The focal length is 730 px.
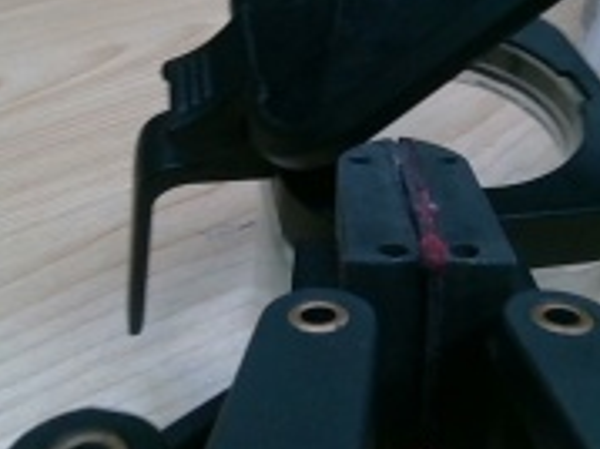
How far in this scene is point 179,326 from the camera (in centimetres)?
20.4

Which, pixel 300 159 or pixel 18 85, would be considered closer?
pixel 300 159

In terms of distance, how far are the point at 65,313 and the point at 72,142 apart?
7.4 centimetres

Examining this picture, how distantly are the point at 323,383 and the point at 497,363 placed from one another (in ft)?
0.07

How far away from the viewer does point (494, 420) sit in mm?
79

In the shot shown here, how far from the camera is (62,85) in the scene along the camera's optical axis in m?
0.28

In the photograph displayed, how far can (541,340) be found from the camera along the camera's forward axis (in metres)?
0.07

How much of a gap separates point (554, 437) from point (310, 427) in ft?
0.07

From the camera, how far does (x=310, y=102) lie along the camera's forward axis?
11.3 cm

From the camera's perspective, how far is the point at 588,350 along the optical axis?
0.07 metres

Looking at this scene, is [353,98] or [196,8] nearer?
[353,98]

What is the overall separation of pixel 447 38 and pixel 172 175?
0.224 feet

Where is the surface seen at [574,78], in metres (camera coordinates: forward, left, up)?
(0.154, -0.060, 0.032)

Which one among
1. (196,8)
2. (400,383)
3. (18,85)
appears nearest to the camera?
(400,383)

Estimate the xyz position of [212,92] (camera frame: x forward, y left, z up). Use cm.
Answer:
(13.8, 1.6, 2.5)

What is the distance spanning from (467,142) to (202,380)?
13.3 cm

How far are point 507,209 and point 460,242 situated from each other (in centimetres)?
3.9

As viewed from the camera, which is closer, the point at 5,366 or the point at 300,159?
the point at 300,159

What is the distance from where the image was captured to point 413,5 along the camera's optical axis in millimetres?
106

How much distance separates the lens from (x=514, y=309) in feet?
0.24

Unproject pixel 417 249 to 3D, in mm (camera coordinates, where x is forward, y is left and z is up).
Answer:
(83, -13, -3)

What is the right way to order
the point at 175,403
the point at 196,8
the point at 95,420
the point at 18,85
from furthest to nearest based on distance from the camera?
the point at 196,8 > the point at 18,85 > the point at 175,403 > the point at 95,420

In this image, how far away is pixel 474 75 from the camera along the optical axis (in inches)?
6.80
